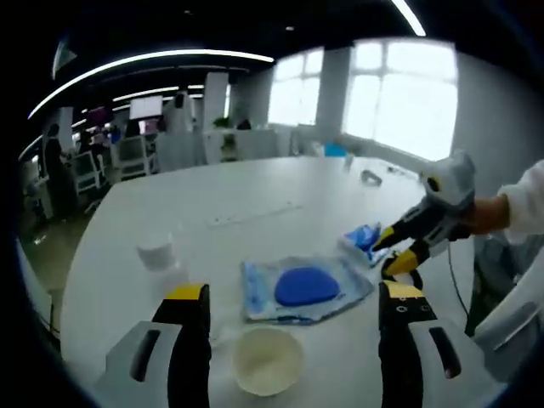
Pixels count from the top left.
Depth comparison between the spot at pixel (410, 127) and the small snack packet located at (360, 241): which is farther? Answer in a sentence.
That's the spot at pixel (410, 127).
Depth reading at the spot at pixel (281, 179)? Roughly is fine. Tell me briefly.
0.77 m from the camera.
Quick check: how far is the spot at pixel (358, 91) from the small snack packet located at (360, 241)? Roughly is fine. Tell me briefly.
2.73 m
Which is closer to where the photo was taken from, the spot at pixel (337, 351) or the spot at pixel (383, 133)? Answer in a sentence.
That's the spot at pixel (337, 351).
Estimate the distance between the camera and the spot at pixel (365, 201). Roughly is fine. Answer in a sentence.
Its depth is about 0.66 m.
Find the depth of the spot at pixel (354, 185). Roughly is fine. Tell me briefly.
0.82 m, roughly.
